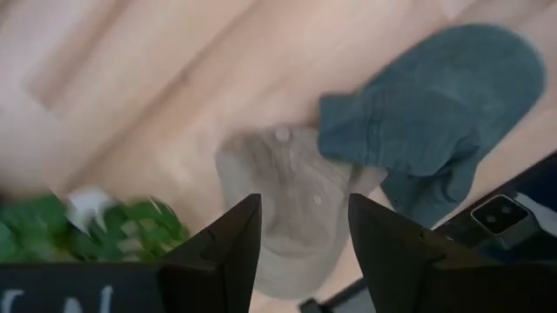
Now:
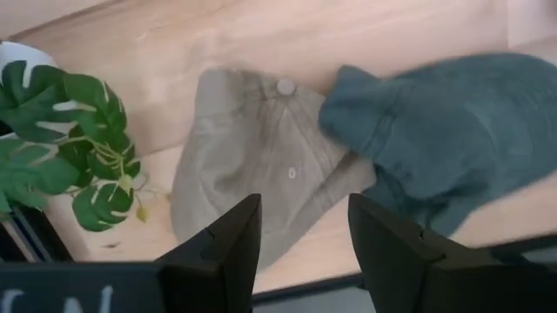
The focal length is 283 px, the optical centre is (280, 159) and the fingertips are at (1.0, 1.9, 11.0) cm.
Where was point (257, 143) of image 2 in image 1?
[279, 186]
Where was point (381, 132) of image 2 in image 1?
[373, 144]
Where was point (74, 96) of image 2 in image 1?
[133, 216]
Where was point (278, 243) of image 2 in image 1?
[328, 261]
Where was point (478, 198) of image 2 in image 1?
[475, 156]
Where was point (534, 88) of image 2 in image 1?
[482, 50]
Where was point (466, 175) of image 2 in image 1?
[457, 144]
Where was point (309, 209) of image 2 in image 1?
[342, 221]
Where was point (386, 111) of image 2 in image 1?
[370, 122]
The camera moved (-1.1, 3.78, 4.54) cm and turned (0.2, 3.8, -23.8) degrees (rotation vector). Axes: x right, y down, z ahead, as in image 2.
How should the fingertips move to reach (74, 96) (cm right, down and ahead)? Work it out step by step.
Same point in image 1: (133, 216)
Lens distortion: small
With the camera's turn undone = (133, 216) rotated by (-0.2, -3.8, 23.8) degrees = (97, 149)
Disparity in y = 149 - 96 = 53 px
Pixels from centre = 149 - 159 = -10 px
Depth = (focal length * move down - pixels from centre * move ahead) / disparity = (283 * 3.78 - (-10) * 4.54) / 53 = (1069.74 - (-45.4)) / 53 = 1115.14 / 53 = 21.0 cm
Right of the camera ≈ -15.5 cm
Down from the camera ≈ -4.8 cm
From the fingertips = (right, down, depth) - fingertips = (-15.5, -4.8, 21.0) - (1.0, 1.9, 11.0) = (-16.5, -6.7, 10.0) cm
Between the fingers? no
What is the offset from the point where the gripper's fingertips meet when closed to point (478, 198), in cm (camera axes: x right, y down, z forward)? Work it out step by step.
Same point in image 1: (475, 156)
Lens distortion: small
With the camera's turn undone = (475, 156) rotated by (-0.2, -3.8, 23.8) degrees = (434, 229)
Disparity in x = 434 - 478 = -44 px
Pixels from centre = 434 - 280 = 154 px
Depth = (focal length * move right - pixels from centre * move ahead) / disparity = (283 * (-1.1) - 154 * 4.54) / (-44) = (-311.3 - 699.16) / (-44) = -1010.46 / (-44) = 23.0 cm
Right of the camera ≈ 16.3 cm
Down from the camera ≈ 3.2 cm
From the fingertips = (right, down, depth) - fingertips = (16.3, 3.2, 23.0) - (1.0, 1.9, 11.0) = (15.3, 1.3, 12.0) cm
Between the fingers? no
